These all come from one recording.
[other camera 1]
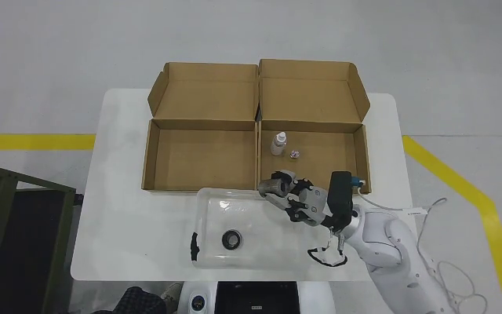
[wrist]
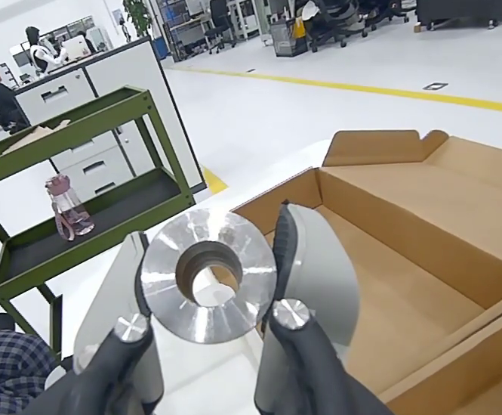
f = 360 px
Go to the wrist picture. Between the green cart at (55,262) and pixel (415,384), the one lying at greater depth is the green cart at (55,262).
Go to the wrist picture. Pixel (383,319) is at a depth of 375 mm.
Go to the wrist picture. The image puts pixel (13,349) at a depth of 638 mm.
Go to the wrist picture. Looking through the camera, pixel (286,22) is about 4695 mm away.
